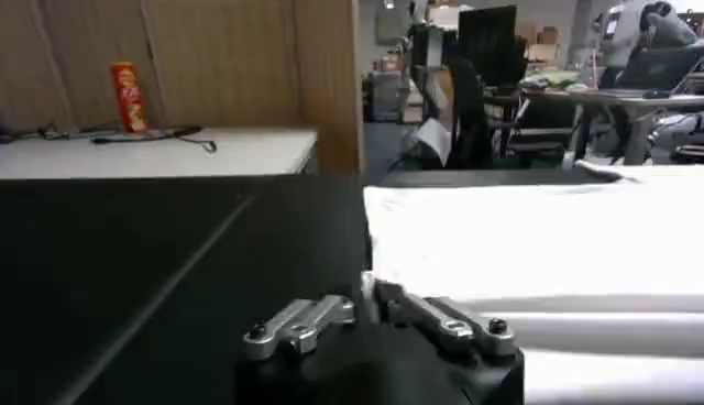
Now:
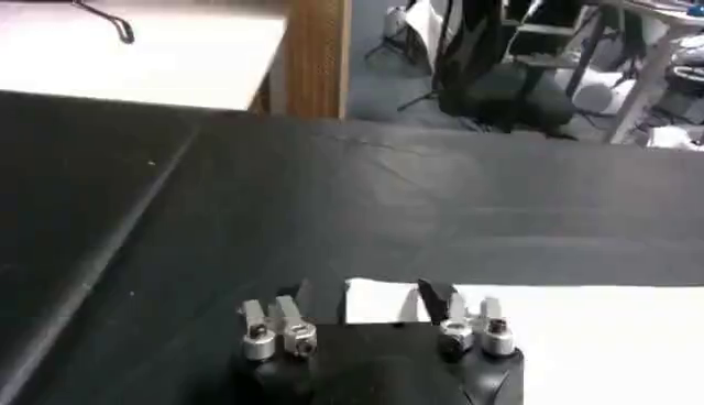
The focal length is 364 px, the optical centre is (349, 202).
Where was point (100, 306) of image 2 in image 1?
[226, 244]
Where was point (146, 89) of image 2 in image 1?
[229, 172]
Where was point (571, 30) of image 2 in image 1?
[568, 129]
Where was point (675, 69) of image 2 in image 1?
[678, 148]
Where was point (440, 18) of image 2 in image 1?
[450, 133]
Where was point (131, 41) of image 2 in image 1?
[215, 151]
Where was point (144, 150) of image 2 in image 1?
[235, 193]
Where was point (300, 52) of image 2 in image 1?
[329, 156]
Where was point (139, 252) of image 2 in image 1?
[241, 227]
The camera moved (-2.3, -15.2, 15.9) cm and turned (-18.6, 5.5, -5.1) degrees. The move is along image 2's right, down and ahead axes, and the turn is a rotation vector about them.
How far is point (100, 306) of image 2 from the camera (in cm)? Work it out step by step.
Match in image 1: (226, 244)
Lens distortion: small
With the camera's turn undone = (226, 244) rotated by (18.6, -5.5, 5.1) degrees = (184, 110)
Parallax in y = 110 - 306 = -196 px
Pixels from centre = 110 - 202 = -92 px
Depth = (focal length * move down - pixels from centre * move ahead) / parallax = (364 * (-15.2) - (-92) * 15.9) / (-196) = (-5532.8 - (-1462.8)) / (-196) = -4070 / (-196) = 20.8 cm
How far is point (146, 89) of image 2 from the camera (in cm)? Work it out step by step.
Match in image 1: (229, 172)
Lens distortion: small
With the camera's turn undone = (229, 172) rotated by (18.6, -5.5, 5.1) degrees = (185, 27)
Parallax in y = 27 - 89 = -62 px
Pixels from centre = 27 - 202 = -175 px
Depth = (focal length * move down - pixels from centre * move ahead) / parallax = (364 * (-15.2) - (-175) * 15.9) / (-62) = (-5532.8 - (-2782.5)) / (-62) = -2750.3 / (-62) = 44.4 cm
